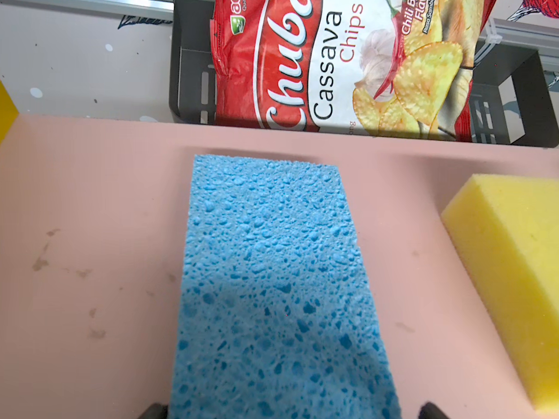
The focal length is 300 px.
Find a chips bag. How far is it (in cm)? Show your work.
Position in the image: (338, 57)
Endpoints: (214, 61), (473, 61)
Span in the image = 473 - 214 = 259 px
True span ~ 24.5 cm
Distance from the camera = focal length * true span / span in the image = 300 * 24.5 / 259 = 28.4 cm
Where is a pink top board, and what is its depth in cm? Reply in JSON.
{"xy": [24, 361], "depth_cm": 10.3}
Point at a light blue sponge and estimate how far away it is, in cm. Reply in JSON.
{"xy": [281, 242], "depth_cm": 12.2}
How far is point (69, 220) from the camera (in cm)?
13.5
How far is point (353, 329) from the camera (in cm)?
10.5
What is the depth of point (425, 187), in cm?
18.9
